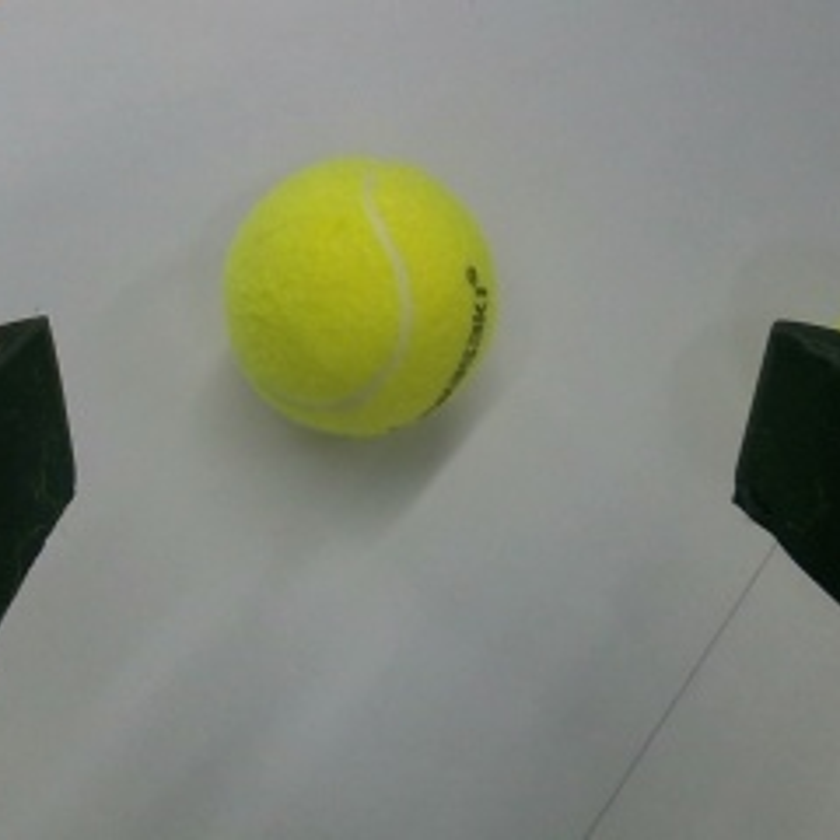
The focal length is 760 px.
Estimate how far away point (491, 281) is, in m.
0.174
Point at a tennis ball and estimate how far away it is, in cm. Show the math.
Position in the image: (358, 285)
Endpoints: (360, 159), (360, 435)
Apparent size = 435 − 159 = 276 px
True size ≈ 6.2 cm
Distance from the camera = focal length × true size / apparent size = 760 × 6.2 / 276 = 17.1 cm
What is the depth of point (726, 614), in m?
0.200
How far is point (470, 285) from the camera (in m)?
0.165
